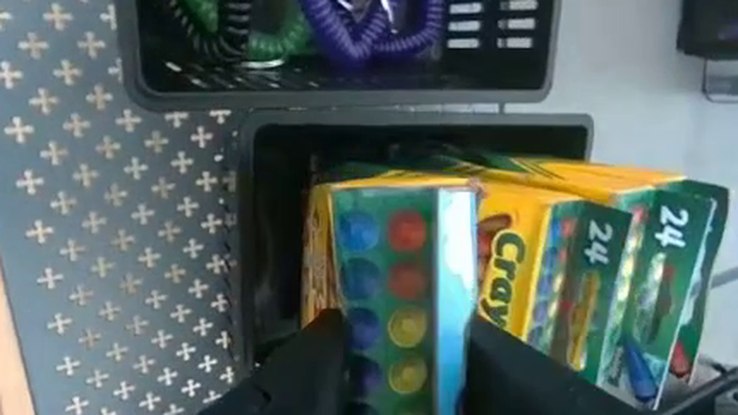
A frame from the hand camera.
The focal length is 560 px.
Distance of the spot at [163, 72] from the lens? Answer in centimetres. Approximately 15.9 centimetres.
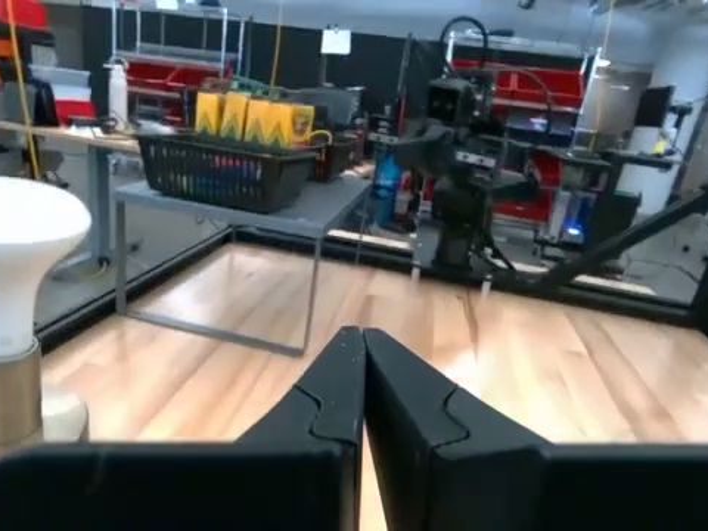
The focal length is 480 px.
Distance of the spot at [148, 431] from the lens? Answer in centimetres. Approximately 34.2 centimetres.
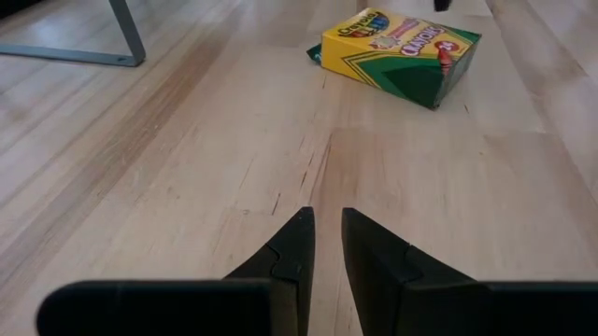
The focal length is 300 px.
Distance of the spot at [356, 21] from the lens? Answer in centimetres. Approximately 24.0 centimetres.
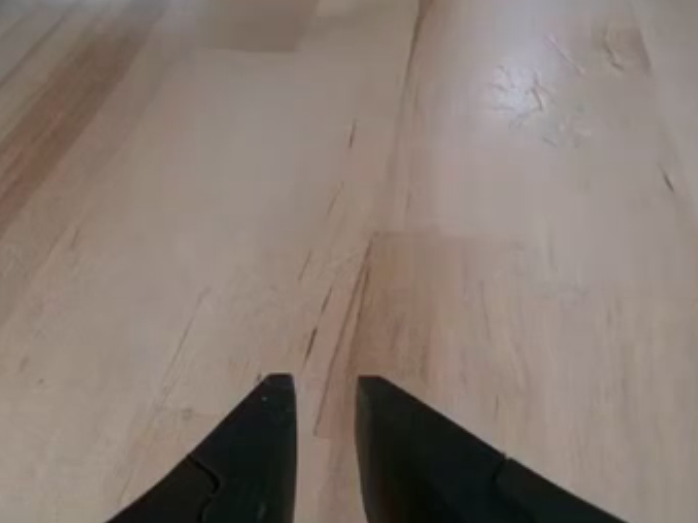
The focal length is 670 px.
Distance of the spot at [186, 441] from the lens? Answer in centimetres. Approximately 15.1 centimetres.
